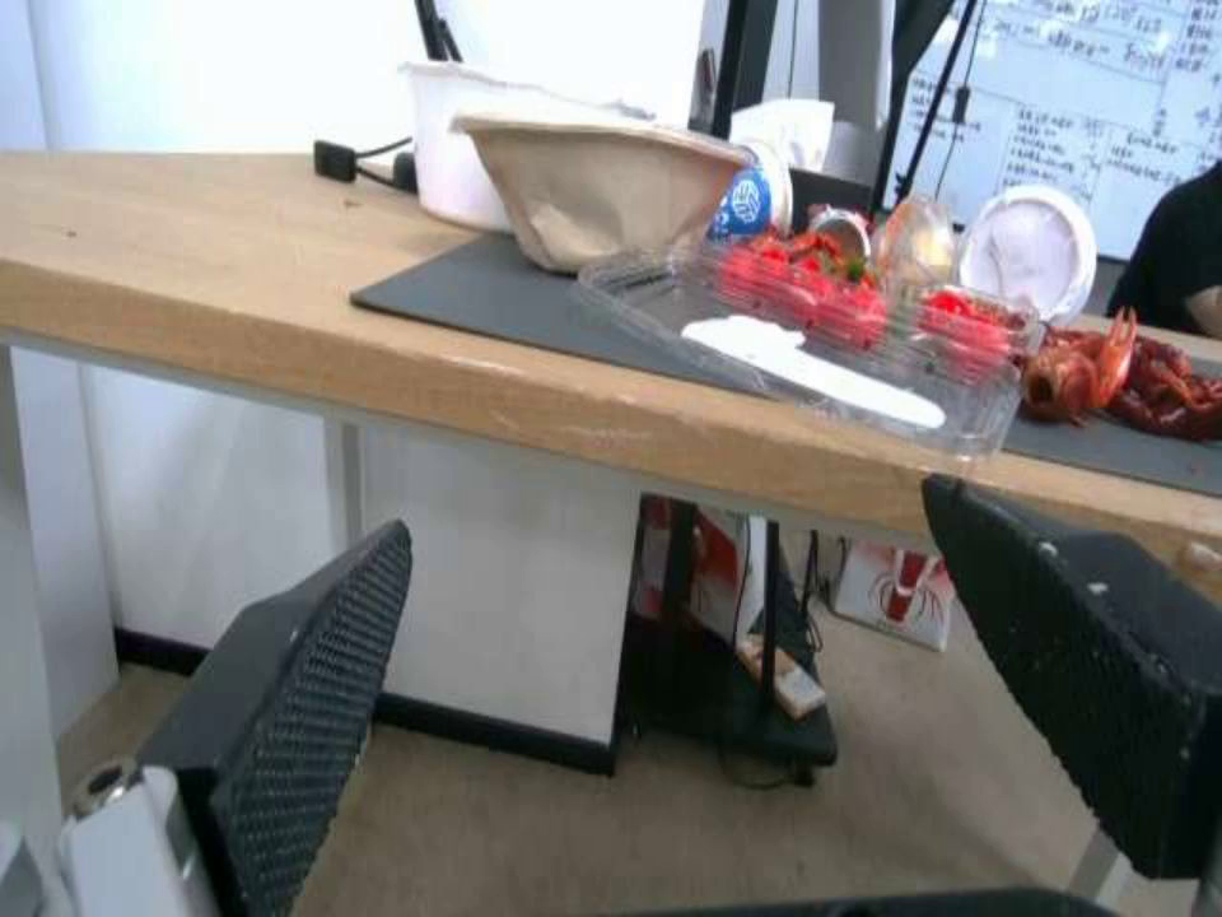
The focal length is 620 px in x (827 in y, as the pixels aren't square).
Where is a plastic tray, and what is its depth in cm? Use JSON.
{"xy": [859, 364], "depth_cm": 29.5}
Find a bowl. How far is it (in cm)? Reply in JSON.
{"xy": [605, 186], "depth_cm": 35.8}
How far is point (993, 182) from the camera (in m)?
2.431
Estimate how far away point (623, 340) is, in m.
0.280
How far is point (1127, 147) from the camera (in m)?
2.385
